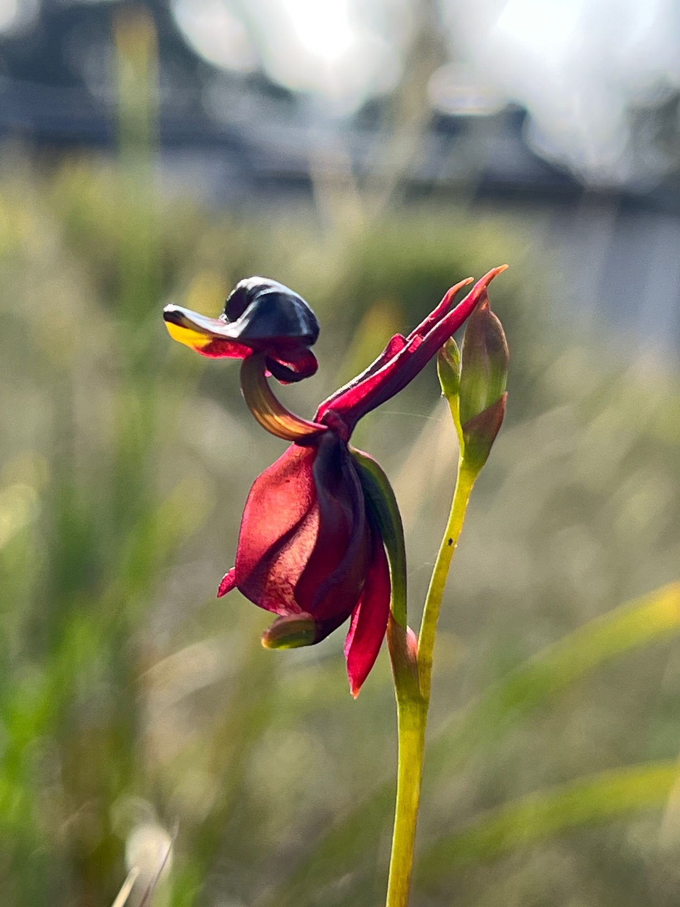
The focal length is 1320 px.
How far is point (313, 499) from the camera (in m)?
0.086
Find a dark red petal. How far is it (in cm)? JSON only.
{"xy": [405, 360], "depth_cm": 8.5}
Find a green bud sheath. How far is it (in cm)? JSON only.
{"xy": [482, 363], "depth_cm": 8.2}
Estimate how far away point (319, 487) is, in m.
0.084
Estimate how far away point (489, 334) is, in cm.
8.2
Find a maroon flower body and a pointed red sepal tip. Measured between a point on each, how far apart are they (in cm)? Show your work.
Maroon flower body: at (322, 485), depth ≈ 8.4 cm
Pointed red sepal tip: at (368, 619), depth ≈ 8.6 cm
Difference across the image ≈ 0.9 cm
Depth difference = 8.6 - 8.4 = 0.2 cm
Distance = √(difference across the image² + depth difference²) = √(0.9² + 0.2²) = 0.9 cm
